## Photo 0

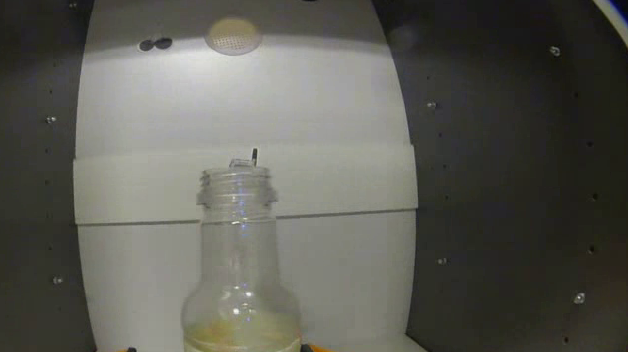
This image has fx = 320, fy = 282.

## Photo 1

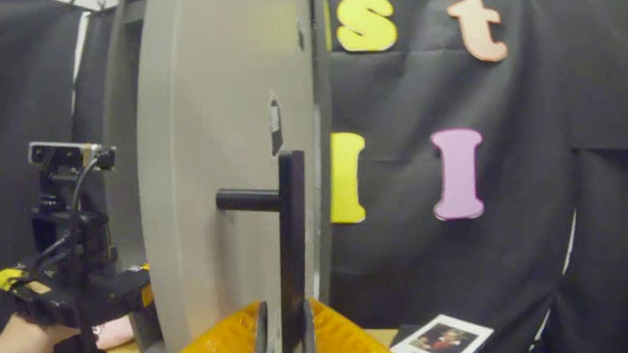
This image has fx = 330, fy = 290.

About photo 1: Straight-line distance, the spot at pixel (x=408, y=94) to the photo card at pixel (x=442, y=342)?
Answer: 66.7 cm
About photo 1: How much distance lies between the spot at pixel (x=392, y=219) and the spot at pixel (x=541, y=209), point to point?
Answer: 44.1 cm
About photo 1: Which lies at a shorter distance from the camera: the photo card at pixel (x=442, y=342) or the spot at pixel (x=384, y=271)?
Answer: The photo card at pixel (x=442, y=342)
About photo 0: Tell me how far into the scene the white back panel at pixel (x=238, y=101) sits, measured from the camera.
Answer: 28.2 cm
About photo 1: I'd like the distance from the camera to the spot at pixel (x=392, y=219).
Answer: 78.4 cm
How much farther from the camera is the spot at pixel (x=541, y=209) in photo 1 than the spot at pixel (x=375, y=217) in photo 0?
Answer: 41.8 cm
